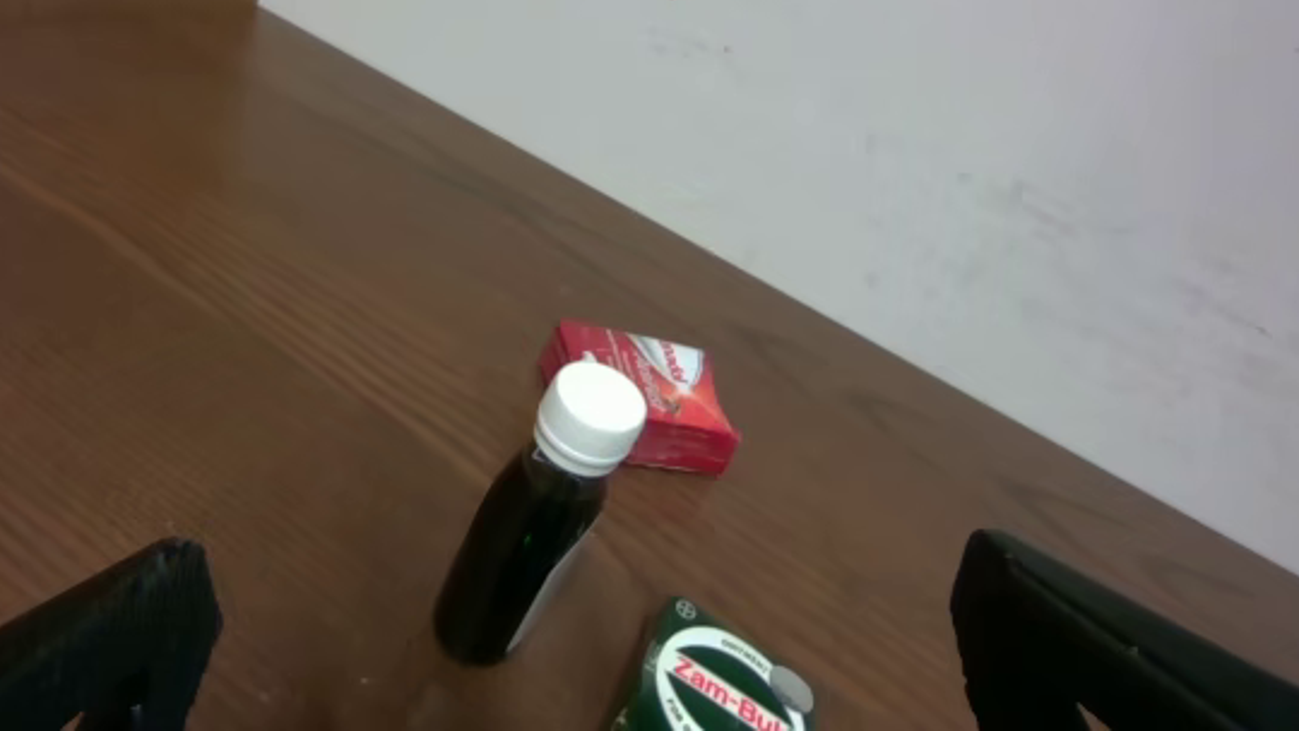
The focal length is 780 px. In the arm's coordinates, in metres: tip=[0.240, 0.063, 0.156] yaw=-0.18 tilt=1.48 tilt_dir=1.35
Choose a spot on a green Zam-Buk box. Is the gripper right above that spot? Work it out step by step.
Green Zam-Buk box: pixel (713, 686)
Going straight down, the gripper lands: below the image
Gap right in the image ≈ 0.112 m
Gap up in the image ≈ 0.092 m
Image right, in the arm's axes = (cos(yaw), sin(yaw)) = (cos(-0.18), sin(-0.18)) = (0.984, -0.179)
Image up, in the arm's axes = (-sin(yaw), cos(yaw)) = (0.179, 0.984)
Move = gap right * image right + gap up * image up = 0.112 * (0.984, -0.179) + 0.092 * (0.179, 0.984) = (0.127, 0.070) m
Target = tip + move = (0.240, 0.063) + (0.127, 0.070) = (0.367, 0.133) m
Length of the move = sqrt(0.127^2 + 0.070^2) = 0.145 m
Lined up (within 0.02 m)? 0.145 >= 0.02, so no
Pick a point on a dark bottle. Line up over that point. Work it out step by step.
Dark bottle: pixel (542, 506)
Going straight down, the gripper lands: below the image
Gap right in the image ≈ 0.030 m
Gap up in the image ≈ 0.100 m
Image right, in the arm's axes = (cos(yaw), sin(yaw)) = (cos(-0.18), sin(-0.18)) = (0.984, -0.179)
Image up, in the arm's axes = (-sin(yaw), cos(yaw)) = (0.179, 0.984)
Move = gap right * image right + gap up * image up = 0.030 * (0.984, -0.179) + 0.100 * (0.179, 0.984) = (0.047, 0.093) m
Target = tip + move = (0.240, 0.063) + (0.047, 0.093) = (0.287, 0.156) m
Length of the move = sqrt(0.047^2 + 0.093^2) = 0.104 m
Lined up before the move (within 0.02 m)? 0.104 >= 0.02, so no
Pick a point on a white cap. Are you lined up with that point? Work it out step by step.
White cap: pixel (590, 422)
Going straight down, the gripper lands: below the image
Gap right in the image ≈ 0.031 m
Gap up in the image ≈ 0.103 m
Image right, in the arm's axes = (cos(yaw), sin(yaw)) = (cos(-0.18), sin(-0.18)) = (0.984, -0.179)
Image up, in the arm's axes = (-sin(yaw), cos(yaw)) = (0.179, 0.984)
Move = gap right * image right + gap up * image up = 0.031 * (0.984, -0.179) + 0.103 * (0.179, 0.984) = (0.049, 0.096) m
Target = tip + move = (0.240, 0.063) + (0.049, 0.096) = (0.289, 0.159) m
Length of the move = sqrt(0.049^2 + 0.096^2) = 0.108 m
Lined up (within 0.02 m)? 0.108 >= 0.02, so no
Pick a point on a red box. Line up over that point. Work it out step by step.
Red box: pixel (691, 438)
Going straight down, the gripper lands: below the image
Gap right in the image ≈ 0.123 m
Gap up in the image ≈ 0.221 m
Image right, in the arm's axes = (cos(yaw), sin(yaw)) = (cos(-0.18), sin(-0.18)) = (0.984, -0.179)
Image up, in the arm's axes = (-sin(yaw), cos(yaw)) = (0.179, 0.984)
Move = gap right * image right + gap up * image up = 0.123 * (0.984, -0.179) + 0.221 * (0.179, 0.984) = (0.161, 0.195) m
Target = tip + move = (0.240, 0.063) + (0.161, 0.195) = (0.401, 0.258) m
Length of the move = sqrt(0.161^2 + 0.195^2) = 0.253 m
Lined up before the move (within 0.02 m)? 0.253 >= 0.02, so no
